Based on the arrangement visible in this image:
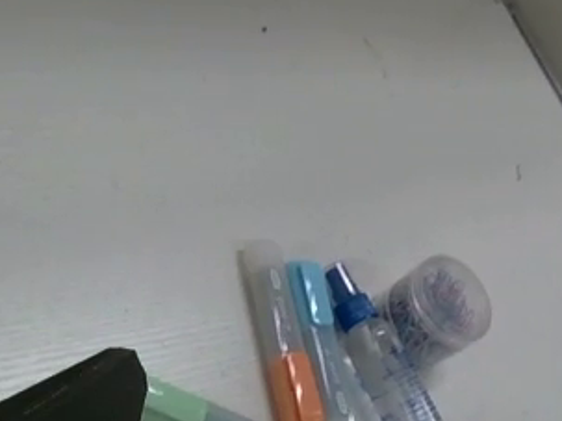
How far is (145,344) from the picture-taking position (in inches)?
14.59

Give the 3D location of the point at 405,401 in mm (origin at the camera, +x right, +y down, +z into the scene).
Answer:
(70, 109, 401)

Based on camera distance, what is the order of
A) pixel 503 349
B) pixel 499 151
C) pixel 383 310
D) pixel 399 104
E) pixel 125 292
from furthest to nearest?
pixel 499 151 > pixel 399 104 > pixel 503 349 > pixel 383 310 > pixel 125 292

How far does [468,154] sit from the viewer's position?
2.009ft

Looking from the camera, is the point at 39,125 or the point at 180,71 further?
the point at 180,71

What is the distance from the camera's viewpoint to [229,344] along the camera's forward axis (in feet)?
1.294

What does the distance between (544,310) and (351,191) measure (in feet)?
0.622

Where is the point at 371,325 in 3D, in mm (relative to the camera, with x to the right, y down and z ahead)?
(54, 68, 422)

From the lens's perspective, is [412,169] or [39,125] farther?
[412,169]

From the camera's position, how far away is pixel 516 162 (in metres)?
0.647

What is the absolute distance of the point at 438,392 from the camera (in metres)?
0.451

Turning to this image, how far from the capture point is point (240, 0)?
0.558 m

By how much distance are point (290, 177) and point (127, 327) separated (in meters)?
0.163

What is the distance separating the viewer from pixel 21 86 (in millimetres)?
418

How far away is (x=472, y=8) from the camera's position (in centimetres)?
76.0

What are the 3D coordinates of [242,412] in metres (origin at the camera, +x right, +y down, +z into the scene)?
(-0.020, 0.105, 0.376)

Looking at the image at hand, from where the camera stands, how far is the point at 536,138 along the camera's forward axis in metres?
0.693

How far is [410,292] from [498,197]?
21.6cm

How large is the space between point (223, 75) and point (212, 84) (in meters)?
0.014

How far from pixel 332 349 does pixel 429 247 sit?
0.147 m

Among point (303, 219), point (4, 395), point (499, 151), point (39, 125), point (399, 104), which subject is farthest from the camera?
point (499, 151)

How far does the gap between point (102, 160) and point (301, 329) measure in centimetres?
14.3
